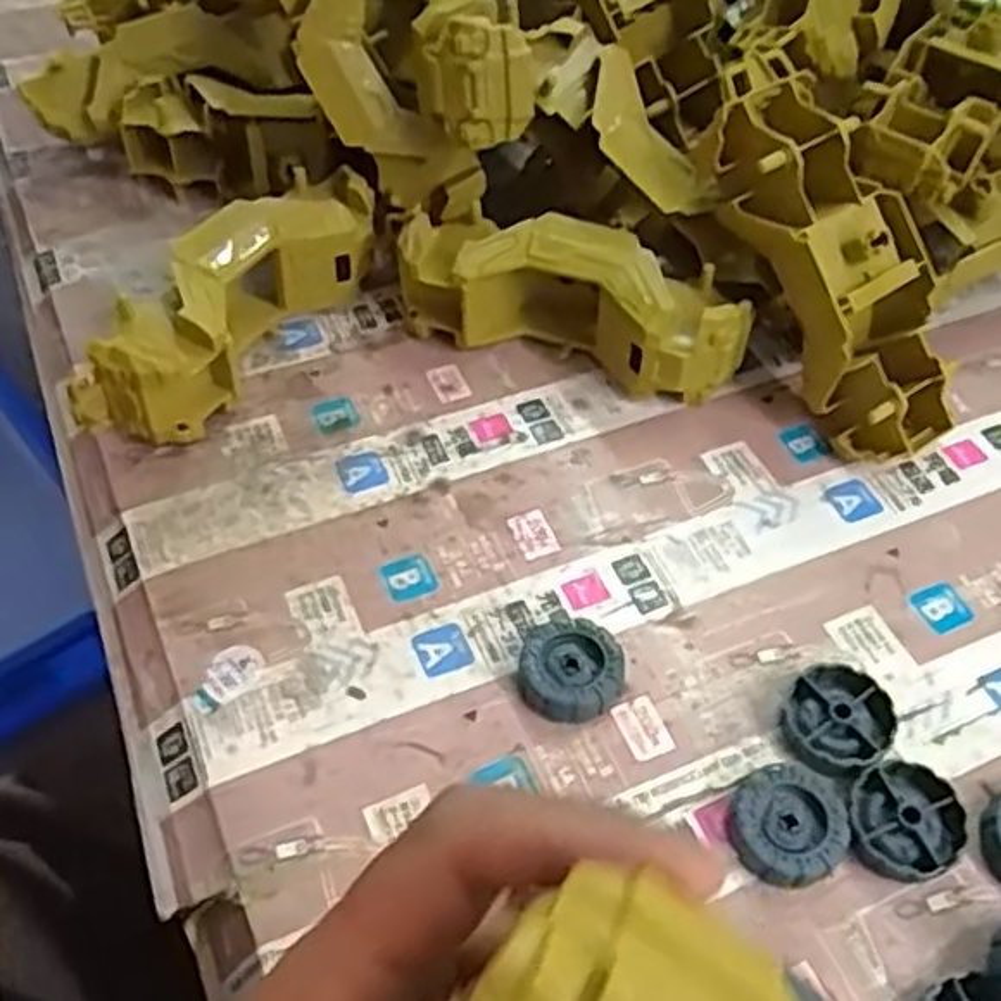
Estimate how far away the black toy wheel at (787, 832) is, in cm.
35.4
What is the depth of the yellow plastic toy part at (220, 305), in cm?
47.1
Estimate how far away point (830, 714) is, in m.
0.366
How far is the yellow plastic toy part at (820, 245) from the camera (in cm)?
44.1
